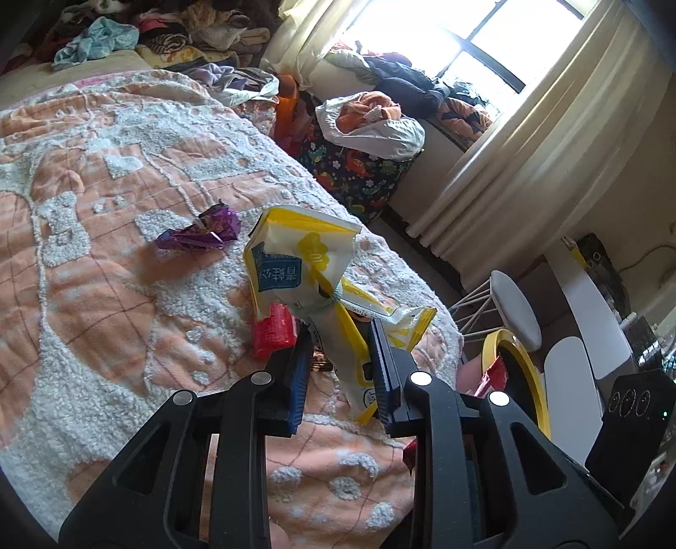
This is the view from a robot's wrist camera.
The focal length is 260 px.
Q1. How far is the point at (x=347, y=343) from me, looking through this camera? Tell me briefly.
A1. The camera is 4.0 inches from the point at (x=347, y=343).

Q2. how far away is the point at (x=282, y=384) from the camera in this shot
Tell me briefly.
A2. Close to 2.9 inches.

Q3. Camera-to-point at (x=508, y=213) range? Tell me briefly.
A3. Its depth is about 44.0 inches.

